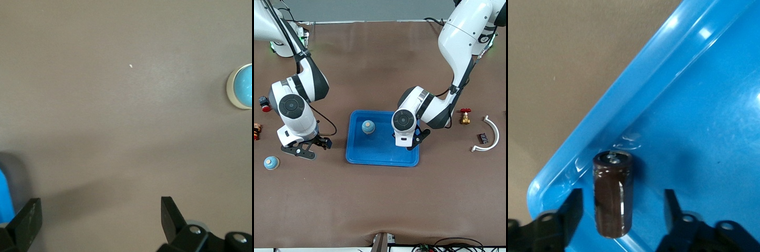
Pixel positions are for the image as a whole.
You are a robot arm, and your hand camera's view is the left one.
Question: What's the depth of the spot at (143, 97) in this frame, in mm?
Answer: I'd say 288 mm.

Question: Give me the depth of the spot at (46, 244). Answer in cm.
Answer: That's 27.8 cm.

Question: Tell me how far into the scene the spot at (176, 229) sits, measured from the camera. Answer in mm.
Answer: 114 mm, roughly.

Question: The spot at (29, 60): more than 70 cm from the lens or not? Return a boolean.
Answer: False

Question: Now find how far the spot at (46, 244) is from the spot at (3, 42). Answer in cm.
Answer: approx 28.3 cm

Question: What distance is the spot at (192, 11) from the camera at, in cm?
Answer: Looks like 29.3 cm.

